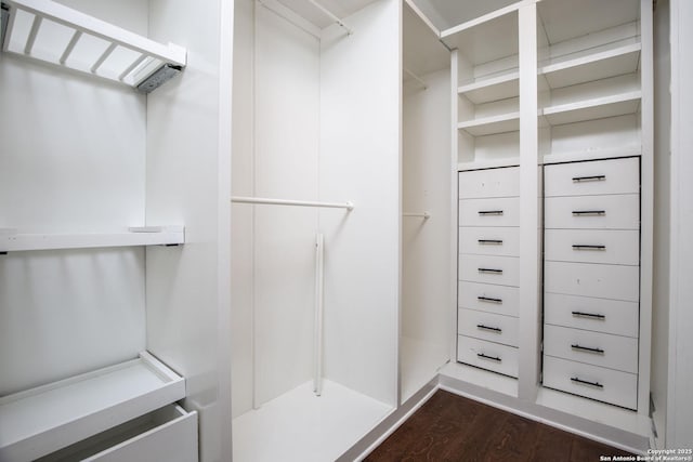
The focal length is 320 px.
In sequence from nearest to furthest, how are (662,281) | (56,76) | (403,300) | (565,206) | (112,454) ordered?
(112,454)
(56,76)
(662,281)
(565,206)
(403,300)

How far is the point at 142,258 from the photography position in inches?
50.7

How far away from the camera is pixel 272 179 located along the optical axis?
172cm

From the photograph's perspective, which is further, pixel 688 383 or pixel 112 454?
pixel 688 383

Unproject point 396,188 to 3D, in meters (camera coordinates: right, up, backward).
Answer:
(0.26, 0.22, -1.63)

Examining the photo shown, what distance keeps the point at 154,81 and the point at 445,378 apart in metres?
2.18

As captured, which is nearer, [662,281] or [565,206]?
[662,281]

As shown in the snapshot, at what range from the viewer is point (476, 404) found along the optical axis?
1.85m

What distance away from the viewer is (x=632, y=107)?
5.87 ft

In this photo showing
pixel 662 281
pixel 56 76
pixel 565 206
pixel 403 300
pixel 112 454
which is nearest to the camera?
pixel 112 454

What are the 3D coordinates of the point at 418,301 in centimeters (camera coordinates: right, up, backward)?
(60, -59, -268)

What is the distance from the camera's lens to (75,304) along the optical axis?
1.13m

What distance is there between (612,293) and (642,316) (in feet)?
0.51

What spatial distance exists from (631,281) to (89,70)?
258 centimetres

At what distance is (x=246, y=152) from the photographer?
62.7 inches

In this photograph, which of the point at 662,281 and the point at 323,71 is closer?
the point at 662,281

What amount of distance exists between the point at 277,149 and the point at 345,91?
0.52 meters

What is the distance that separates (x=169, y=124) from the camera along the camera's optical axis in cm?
116

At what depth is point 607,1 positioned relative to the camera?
1693 mm

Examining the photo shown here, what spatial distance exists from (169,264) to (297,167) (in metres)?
0.90

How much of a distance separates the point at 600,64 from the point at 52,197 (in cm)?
263

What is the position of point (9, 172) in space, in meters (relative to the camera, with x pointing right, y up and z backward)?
(-1.07, 0.19, -1.01)

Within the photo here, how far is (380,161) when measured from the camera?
1.68 m
